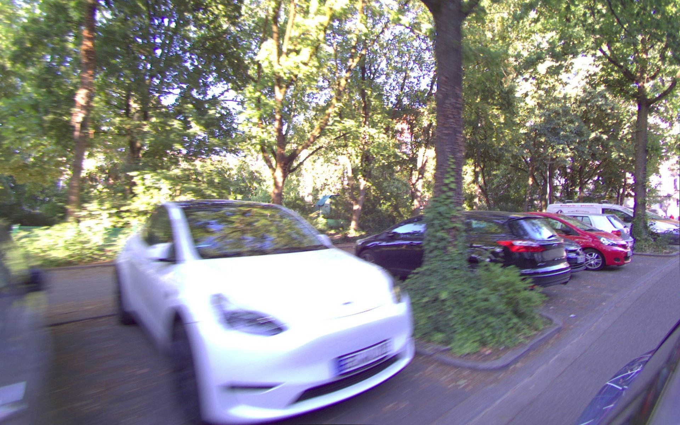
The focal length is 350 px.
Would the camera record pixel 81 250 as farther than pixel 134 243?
Yes

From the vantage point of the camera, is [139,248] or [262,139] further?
[262,139]

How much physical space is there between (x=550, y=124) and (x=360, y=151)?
42.6ft

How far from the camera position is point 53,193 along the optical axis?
11.3 meters

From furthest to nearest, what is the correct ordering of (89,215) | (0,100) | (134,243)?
(0,100), (89,215), (134,243)

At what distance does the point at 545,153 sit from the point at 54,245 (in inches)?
1157

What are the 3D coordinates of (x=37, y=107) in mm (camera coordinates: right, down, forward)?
(-11131, -3608, 13118)

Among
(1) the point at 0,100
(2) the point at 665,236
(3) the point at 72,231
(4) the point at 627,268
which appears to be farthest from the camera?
(1) the point at 0,100

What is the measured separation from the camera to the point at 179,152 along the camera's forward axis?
40.3 ft

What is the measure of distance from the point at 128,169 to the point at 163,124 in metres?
2.16

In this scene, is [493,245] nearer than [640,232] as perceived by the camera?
Yes

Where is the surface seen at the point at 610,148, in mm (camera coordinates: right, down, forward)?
(19769, -4163, 25283)

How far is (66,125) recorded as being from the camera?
13.4 meters

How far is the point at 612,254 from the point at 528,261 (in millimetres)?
5188

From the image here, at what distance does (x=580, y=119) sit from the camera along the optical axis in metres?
22.9

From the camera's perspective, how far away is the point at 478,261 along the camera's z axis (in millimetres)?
5894

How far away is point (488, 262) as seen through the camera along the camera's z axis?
5.68 metres

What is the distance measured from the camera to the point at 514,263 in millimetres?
5472

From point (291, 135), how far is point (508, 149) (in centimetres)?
1579

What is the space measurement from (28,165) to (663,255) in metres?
32.0

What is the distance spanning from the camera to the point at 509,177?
4496 cm

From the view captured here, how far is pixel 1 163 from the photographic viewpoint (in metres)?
20.7

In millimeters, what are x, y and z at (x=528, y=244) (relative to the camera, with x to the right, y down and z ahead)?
(3010, 550, 5490)
